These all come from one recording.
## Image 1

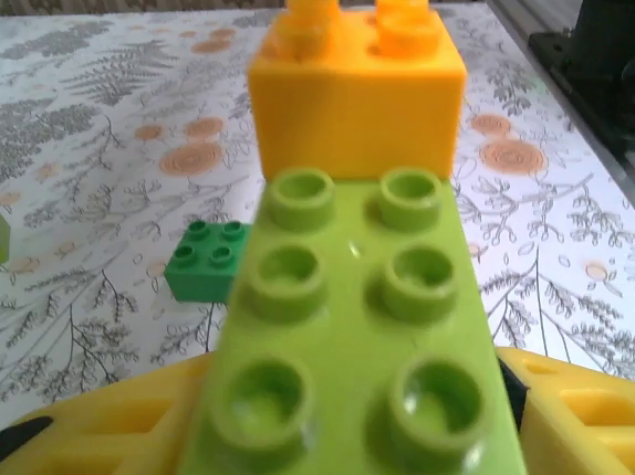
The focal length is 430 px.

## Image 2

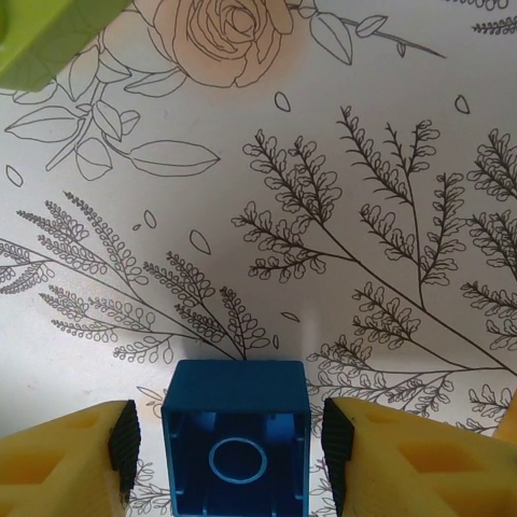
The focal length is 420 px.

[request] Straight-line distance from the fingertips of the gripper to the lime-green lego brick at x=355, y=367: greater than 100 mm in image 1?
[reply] no
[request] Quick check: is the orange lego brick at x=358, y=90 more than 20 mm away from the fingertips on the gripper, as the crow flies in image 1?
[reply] yes
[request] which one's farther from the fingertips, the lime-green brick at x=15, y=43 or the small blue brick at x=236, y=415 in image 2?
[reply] the lime-green brick
